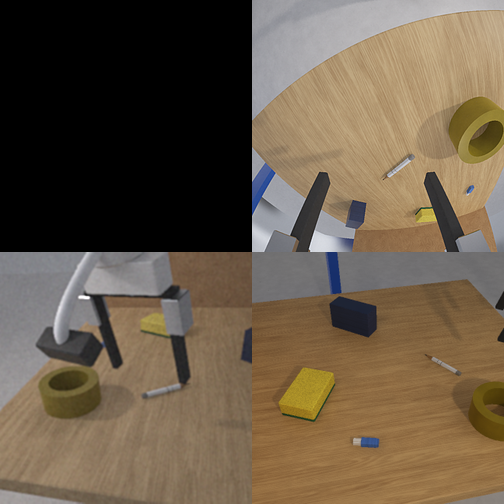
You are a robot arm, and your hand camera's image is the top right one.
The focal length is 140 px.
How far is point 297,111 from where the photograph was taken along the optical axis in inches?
8.91

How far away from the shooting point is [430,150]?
0.255 m

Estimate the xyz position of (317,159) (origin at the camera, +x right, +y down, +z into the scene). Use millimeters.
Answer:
(-144, 79, 296)

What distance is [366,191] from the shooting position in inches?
14.12

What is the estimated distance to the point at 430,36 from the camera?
146 millimetres

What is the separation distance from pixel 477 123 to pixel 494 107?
0.133 feet

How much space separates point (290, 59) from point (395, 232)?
1235 millimetres

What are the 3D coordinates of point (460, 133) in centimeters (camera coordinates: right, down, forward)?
(12.4, 1.1, 17.9)

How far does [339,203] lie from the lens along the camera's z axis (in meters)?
0.432

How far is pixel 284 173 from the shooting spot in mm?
361

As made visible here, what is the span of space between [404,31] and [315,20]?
2.529 feet

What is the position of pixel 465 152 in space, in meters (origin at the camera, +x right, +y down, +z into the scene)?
(0.145, 0.045, 0.191)

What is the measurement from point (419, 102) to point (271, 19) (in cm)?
111.7

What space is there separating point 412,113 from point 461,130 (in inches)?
3.25

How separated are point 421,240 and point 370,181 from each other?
517 mm

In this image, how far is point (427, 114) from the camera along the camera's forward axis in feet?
0.696

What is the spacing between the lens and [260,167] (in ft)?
5.127

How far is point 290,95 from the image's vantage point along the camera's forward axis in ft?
0.683
